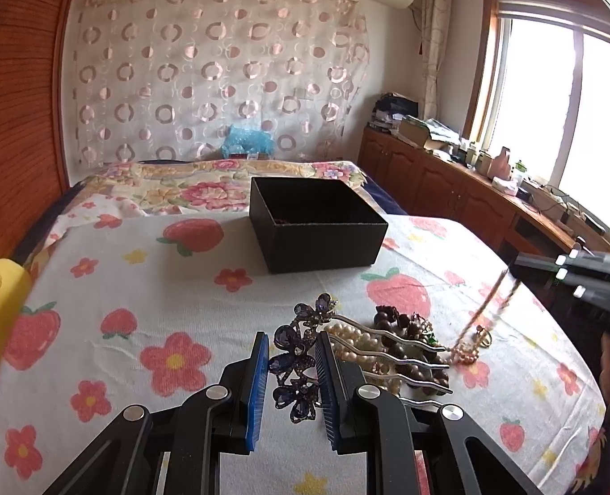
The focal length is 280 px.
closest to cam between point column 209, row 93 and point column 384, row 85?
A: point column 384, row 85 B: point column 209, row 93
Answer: B
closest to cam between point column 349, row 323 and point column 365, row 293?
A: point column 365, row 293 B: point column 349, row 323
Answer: B
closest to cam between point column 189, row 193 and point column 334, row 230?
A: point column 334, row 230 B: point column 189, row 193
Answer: A
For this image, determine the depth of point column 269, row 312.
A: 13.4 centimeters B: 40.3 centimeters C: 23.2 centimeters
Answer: C
